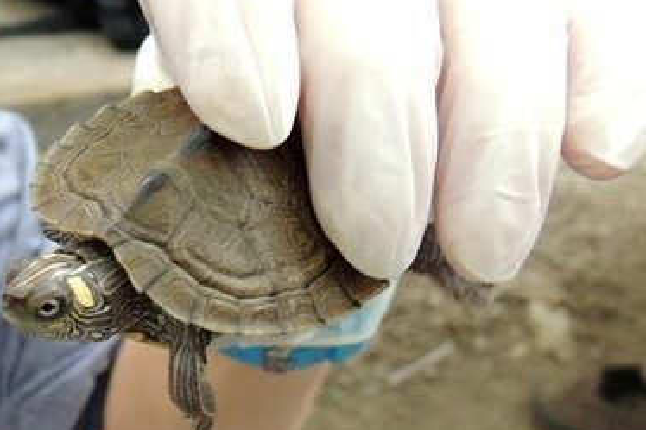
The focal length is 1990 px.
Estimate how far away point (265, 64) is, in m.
0.292
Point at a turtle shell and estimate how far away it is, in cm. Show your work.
Pixel: (197, 218)
Endpoints: (59, 142), (360, 304)
Span in pixels = √((360 − 59)² + (304 − 142)²) = 342 px
Real span ≈ 5.2 cm
Distance from the camera = focal length × real span / span in pixels = 1990 × 5.2 / 342 = 30.3 cm
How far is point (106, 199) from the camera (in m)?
0.306
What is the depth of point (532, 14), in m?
0.314
